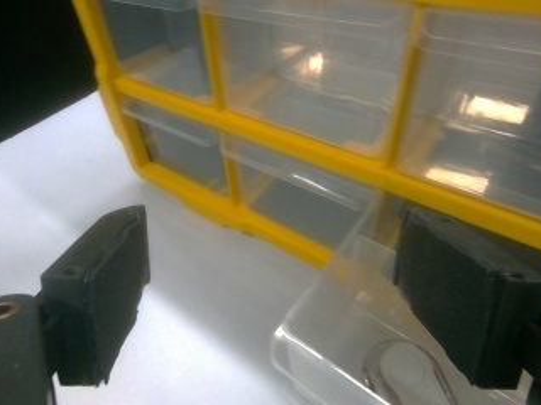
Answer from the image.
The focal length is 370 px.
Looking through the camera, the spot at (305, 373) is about 14.9 centimeters away.
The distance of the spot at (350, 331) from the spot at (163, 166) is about 23.2 centimeters.
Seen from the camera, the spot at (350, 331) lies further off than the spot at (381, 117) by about 7.0 centimeters.
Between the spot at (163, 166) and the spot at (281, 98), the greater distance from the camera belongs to the spot at (163, 166).
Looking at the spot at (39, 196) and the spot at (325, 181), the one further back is the spot at (39, 196).
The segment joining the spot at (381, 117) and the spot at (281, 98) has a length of 6.2 centimeters.
